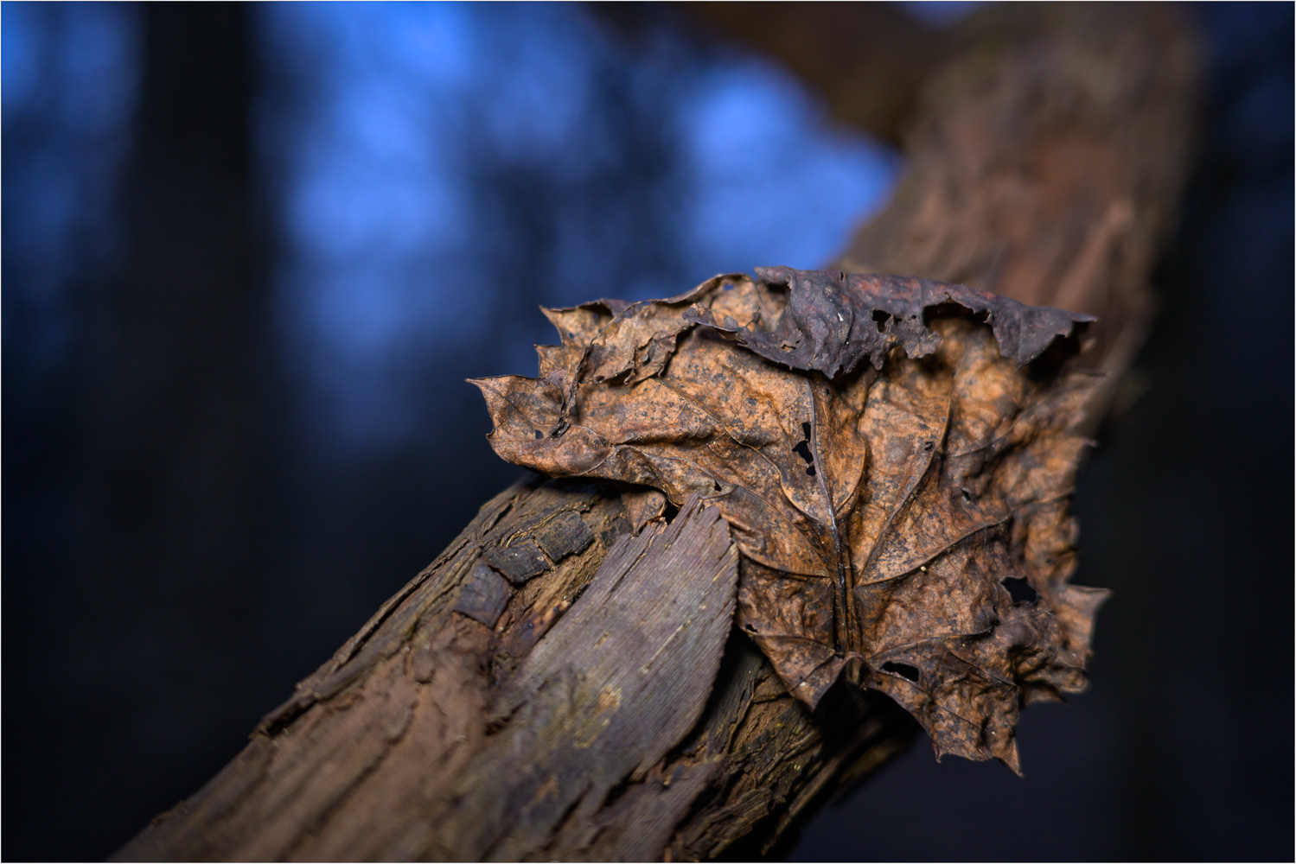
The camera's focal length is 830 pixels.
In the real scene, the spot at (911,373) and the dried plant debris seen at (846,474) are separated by 2.3 centimeters, point to point.
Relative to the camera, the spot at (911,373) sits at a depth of 13.6 centimeters.
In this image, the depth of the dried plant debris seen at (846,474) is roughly 12.7 centimeters.
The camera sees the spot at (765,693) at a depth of 12.2 centimeters.
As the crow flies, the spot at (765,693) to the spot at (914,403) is 5.2 centimeters.
